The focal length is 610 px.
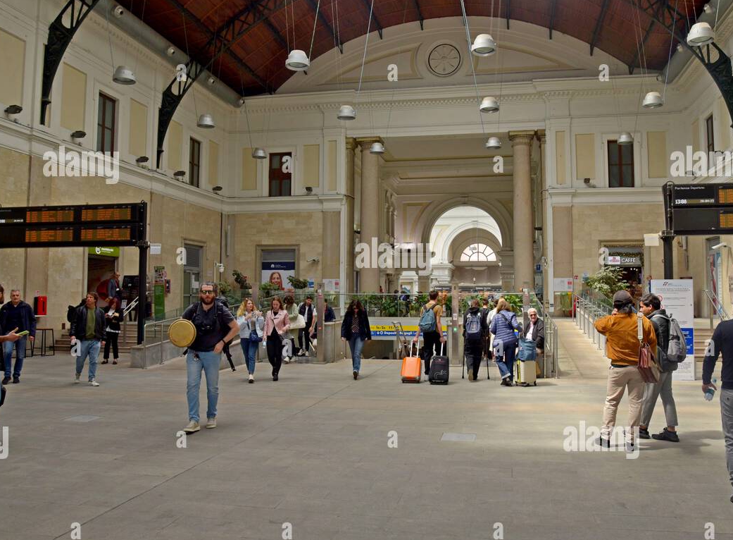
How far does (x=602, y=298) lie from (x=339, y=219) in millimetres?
14284

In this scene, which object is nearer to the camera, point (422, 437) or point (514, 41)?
point (422, 437)

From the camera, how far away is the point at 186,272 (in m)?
27.9

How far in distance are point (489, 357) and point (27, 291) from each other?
13932 mm

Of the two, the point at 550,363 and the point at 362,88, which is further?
the point at 362,88

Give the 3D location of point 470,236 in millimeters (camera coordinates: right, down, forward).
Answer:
(10760, -3446, 62785)

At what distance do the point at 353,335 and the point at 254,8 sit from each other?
17.0 metres

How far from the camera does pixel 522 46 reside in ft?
95.7

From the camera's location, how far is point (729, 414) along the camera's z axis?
15.1 feet

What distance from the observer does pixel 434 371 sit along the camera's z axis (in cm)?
1183

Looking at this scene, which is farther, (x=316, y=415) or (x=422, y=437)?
(x=316, y=415)

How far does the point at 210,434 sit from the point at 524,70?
87.7 feet

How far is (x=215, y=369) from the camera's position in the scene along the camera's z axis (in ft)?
24.8

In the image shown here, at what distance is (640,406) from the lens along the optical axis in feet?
20.5

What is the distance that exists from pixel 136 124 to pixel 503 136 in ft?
57.2

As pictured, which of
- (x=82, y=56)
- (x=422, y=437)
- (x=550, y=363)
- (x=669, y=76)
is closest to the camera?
(x=422, y=437)

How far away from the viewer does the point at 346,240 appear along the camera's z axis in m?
30.3

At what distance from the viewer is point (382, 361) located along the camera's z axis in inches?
686

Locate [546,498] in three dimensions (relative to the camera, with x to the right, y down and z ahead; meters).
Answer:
(1.38, 1.75, 4.55)

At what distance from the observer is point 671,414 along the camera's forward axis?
262 inches

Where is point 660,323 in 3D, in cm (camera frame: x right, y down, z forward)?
(334, 61, 676)

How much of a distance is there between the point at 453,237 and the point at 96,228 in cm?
4887

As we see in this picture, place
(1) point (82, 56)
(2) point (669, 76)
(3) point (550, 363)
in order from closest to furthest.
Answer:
(3) point (550, 363), (1) point (82, 56), (2) point (669, 76)
